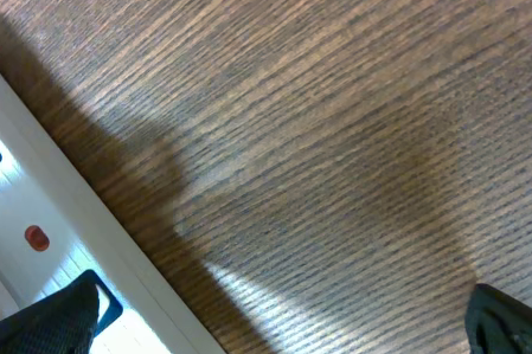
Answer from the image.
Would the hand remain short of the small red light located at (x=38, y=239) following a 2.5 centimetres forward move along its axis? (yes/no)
No
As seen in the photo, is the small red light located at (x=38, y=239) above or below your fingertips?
Above
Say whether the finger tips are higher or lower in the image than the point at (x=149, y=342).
Higher
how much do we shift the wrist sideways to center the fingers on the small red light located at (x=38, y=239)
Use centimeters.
6.5 centimetres to the left
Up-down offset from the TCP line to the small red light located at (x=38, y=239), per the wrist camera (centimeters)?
1.0 centimetres up
